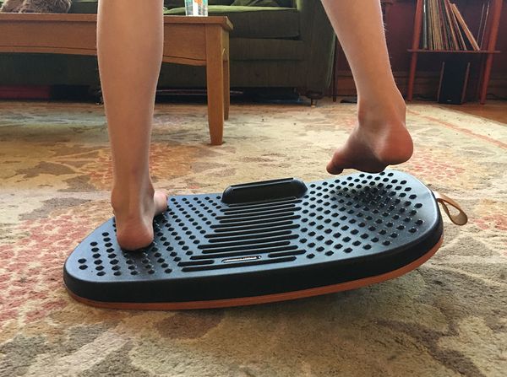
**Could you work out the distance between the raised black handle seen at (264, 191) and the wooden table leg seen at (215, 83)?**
3.1 feet

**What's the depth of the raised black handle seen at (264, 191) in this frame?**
4.5 feet

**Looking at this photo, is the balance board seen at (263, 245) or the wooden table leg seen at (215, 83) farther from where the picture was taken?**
the wooden table leg

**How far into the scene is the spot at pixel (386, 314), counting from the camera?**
3.6 feet

